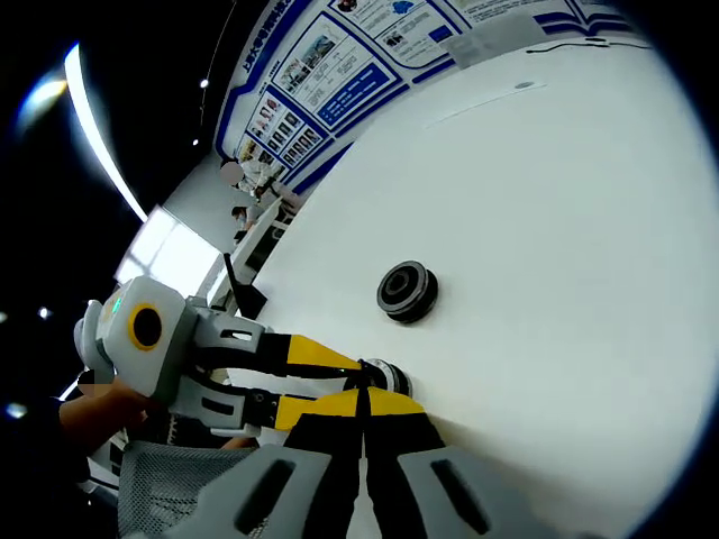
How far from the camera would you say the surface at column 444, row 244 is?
18.2 cm
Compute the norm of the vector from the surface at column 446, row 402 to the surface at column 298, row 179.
392.7 cm
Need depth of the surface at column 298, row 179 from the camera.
349.0 cm
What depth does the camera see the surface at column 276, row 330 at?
31.7 cm
